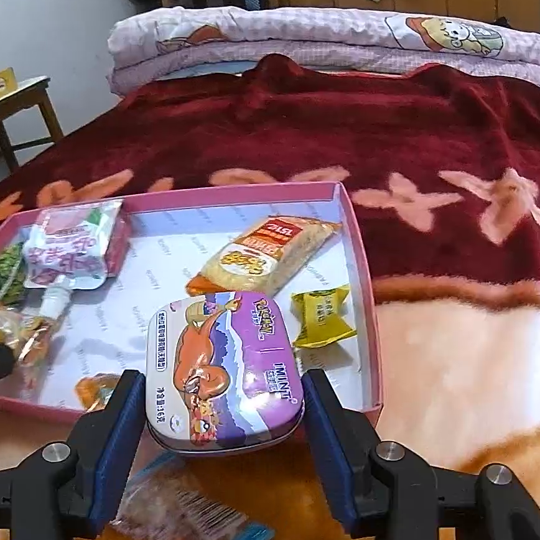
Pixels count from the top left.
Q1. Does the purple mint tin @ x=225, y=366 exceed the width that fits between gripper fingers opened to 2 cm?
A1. Yes

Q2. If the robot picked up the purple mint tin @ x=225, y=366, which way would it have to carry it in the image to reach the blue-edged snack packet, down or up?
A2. down

